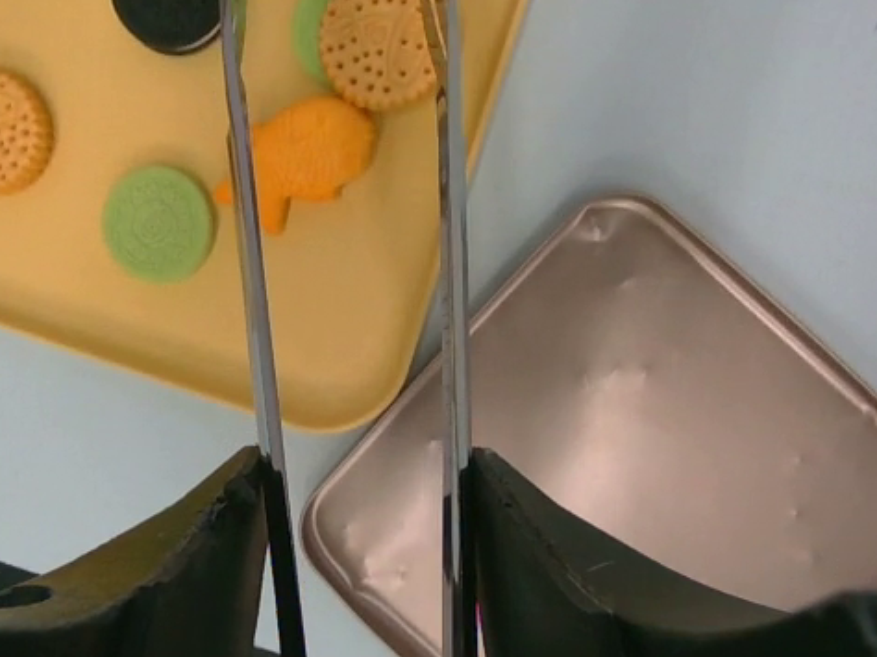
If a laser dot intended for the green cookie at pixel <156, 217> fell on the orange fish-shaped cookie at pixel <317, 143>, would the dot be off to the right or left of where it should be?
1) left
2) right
2

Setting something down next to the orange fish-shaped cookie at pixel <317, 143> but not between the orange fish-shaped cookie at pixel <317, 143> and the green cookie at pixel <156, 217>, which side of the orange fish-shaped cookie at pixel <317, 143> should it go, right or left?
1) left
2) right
2

